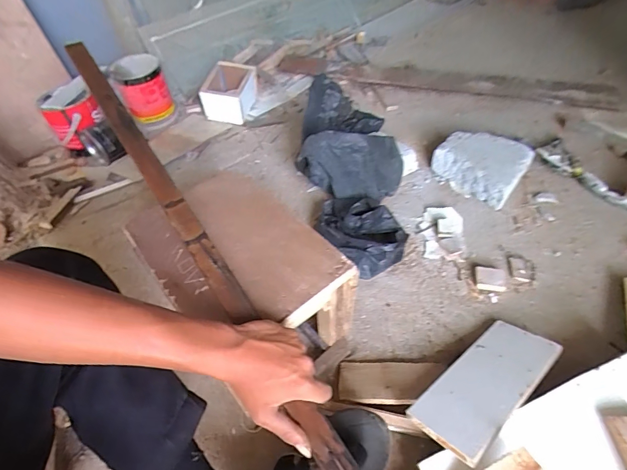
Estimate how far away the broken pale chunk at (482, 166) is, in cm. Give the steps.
Endpoints: (436, 148), (518, 184)
Actual span ≈ 22.5 cm
Apparent span = √((518 − 436)² + (184 − 148)²) = 90 px
Focal length ≈ 370 px
Distance = focal length × actual span / apparent span = 370 × 22.5 / 90 = 92.5 cm
